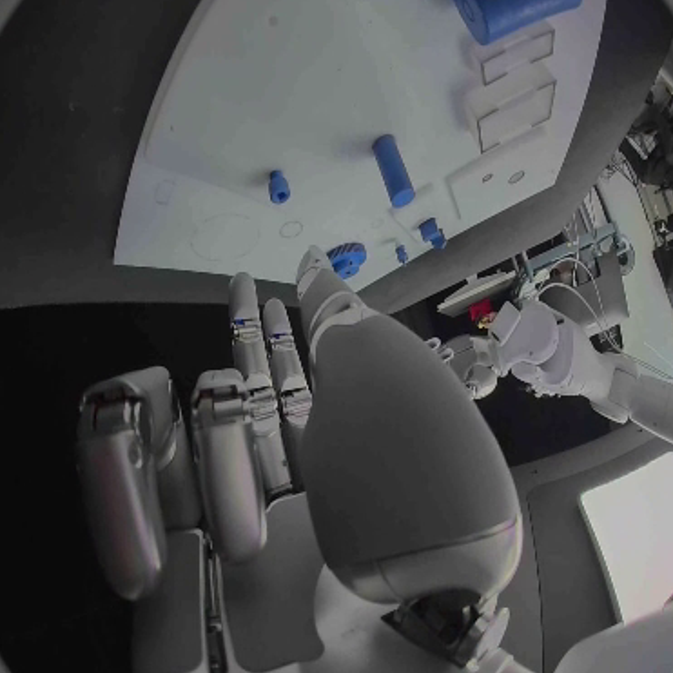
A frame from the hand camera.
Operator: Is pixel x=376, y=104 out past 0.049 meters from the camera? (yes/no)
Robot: Yes.
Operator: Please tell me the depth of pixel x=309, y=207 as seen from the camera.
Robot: 0.19 meters.
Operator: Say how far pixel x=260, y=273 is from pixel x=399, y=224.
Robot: 0.16 meters.
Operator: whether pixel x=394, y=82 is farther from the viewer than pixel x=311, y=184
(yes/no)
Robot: No.
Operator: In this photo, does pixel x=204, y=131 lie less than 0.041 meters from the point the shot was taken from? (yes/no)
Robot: No.
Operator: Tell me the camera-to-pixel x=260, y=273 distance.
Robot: 0.27 meters.
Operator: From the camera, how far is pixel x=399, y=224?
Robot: 0.26 meters.
